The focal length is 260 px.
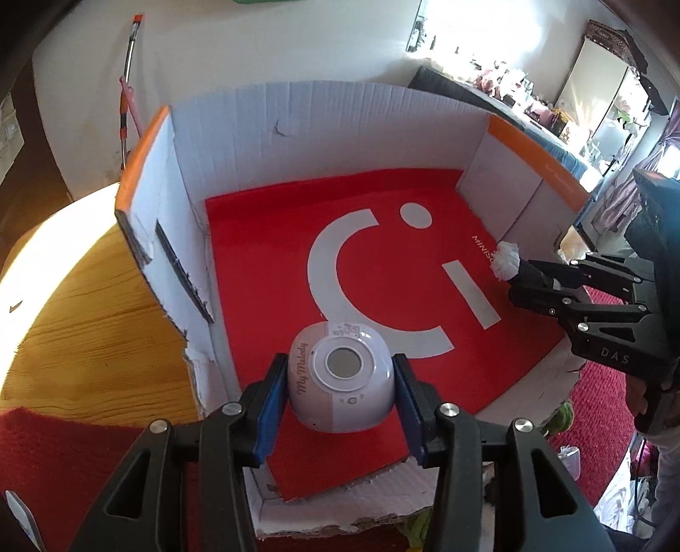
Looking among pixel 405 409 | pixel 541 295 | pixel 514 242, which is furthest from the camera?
pixel 514 242

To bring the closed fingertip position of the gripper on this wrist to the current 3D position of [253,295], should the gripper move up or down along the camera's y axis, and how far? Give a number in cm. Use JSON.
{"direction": "up", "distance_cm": 3.5}

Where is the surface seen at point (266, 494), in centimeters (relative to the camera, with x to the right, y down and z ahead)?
(-3.9, 10.6, 10.5)

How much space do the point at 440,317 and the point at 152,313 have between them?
206 mm

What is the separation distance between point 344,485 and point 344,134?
23.0 cm

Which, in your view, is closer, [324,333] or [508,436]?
[508,436]

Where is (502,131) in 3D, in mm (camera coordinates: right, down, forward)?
(155, -156, 177)

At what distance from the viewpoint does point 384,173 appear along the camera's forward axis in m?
0.216

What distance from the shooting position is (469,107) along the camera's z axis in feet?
0.565

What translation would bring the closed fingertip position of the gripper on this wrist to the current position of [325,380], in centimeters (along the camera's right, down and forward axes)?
(-0.5, -0.2, -3.4)

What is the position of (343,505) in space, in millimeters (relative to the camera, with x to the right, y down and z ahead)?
(1, 98, 93)

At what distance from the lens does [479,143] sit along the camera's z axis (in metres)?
0.210

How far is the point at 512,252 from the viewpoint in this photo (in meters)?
0.167

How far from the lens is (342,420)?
0.093 metres

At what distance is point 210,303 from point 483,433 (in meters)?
0.162

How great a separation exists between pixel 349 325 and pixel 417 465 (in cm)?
8.4

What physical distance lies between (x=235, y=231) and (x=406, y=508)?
8.09 inches

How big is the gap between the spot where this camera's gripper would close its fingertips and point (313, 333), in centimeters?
2.9

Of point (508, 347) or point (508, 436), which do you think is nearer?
point (508, 436)

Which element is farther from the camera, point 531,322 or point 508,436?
point 531,322

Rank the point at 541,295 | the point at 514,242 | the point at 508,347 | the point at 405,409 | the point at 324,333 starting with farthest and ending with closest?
1. the point at 514,242
2. the point at 508,347
3. the point at 541,295
4. the point at 324,333
5. the point at 405,409

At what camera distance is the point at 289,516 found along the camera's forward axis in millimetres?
87

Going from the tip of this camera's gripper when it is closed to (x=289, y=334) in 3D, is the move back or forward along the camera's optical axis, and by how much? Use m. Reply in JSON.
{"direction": "forward", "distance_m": 0.023}

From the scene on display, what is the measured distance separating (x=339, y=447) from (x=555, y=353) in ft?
0.604

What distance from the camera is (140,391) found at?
0.122 m

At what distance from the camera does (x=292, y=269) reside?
0.586 feet

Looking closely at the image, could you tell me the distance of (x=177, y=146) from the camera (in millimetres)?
120
